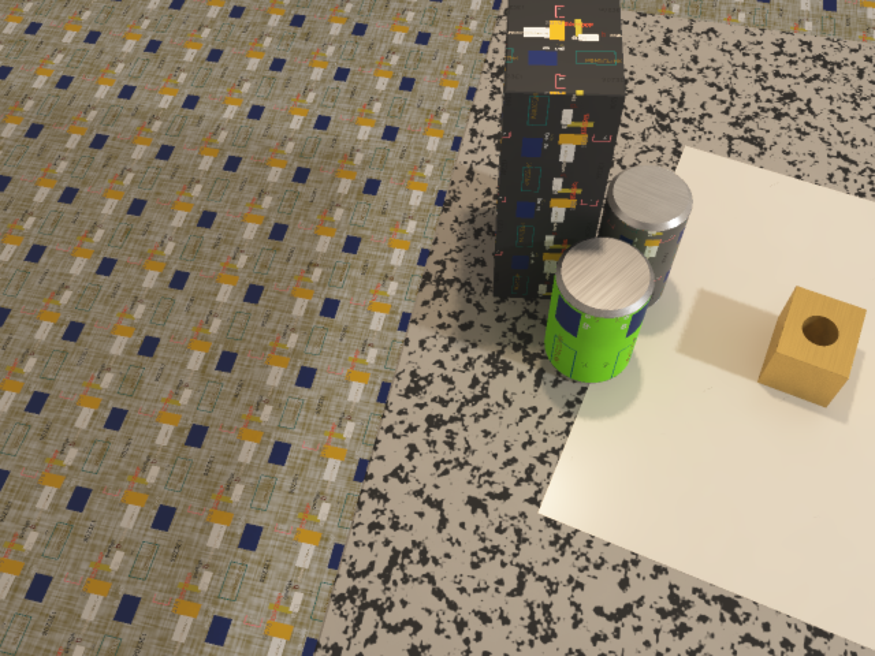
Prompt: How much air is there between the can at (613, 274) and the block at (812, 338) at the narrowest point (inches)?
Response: 4.1

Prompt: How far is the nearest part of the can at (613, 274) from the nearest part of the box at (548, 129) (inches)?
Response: 0.4

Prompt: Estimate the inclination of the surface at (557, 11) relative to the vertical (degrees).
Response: 90

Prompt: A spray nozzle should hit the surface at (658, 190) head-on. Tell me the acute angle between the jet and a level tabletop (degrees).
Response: 90

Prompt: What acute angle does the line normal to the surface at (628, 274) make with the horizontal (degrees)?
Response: 90

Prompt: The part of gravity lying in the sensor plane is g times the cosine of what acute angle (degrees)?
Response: 58

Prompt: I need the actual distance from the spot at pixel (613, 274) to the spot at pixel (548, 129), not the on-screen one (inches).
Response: 4.9

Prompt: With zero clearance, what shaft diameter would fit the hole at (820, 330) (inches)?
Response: 1.1

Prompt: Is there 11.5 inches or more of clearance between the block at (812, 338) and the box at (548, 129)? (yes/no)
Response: no

